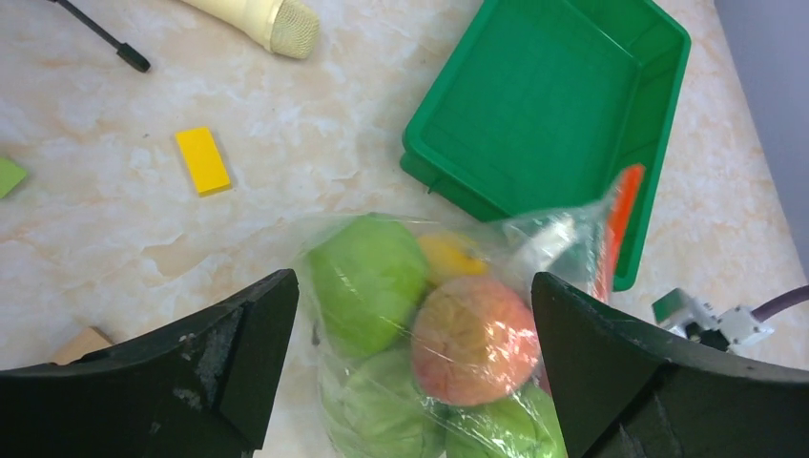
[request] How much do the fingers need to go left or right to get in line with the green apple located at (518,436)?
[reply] right: 2.3 inches
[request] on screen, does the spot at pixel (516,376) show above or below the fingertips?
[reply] below
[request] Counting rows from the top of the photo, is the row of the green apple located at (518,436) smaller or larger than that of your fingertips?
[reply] larger
